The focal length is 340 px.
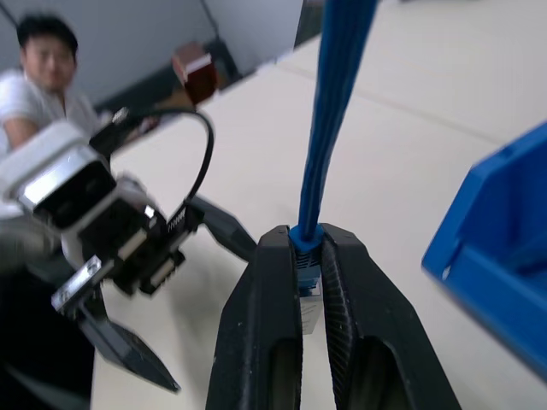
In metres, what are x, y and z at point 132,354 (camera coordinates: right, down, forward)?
(-0.066, 0.072, 0.161)

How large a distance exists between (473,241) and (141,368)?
17.7cm

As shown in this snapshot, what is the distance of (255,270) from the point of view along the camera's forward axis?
71 mm

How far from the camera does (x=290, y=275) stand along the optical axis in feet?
0.227

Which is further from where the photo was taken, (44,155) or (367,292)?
(44,155)

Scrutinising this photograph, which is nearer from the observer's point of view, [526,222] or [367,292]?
[367,292]

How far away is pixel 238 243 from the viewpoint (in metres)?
0.199

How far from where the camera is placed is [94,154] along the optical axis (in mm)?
171

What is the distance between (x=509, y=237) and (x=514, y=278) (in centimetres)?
5.3

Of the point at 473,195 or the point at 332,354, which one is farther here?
the point at 473,195

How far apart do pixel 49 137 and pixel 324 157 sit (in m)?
0.164

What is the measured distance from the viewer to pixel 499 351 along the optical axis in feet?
0.554

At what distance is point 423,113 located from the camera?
0.356m

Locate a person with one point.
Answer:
[43,77]

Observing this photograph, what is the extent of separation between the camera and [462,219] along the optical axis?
164mm

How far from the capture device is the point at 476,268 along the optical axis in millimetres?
158

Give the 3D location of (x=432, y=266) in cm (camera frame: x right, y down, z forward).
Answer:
(8.8, 3.3, 17.9)

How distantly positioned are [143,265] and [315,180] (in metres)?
0.163
